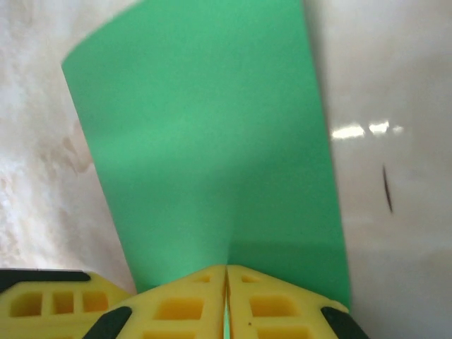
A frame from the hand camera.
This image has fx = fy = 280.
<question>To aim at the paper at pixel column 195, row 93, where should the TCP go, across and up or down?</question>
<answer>1.0 centimeters to the left / 5.7 centimeters up</answer>
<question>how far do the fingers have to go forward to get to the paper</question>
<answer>2.2 centimeters</answer>
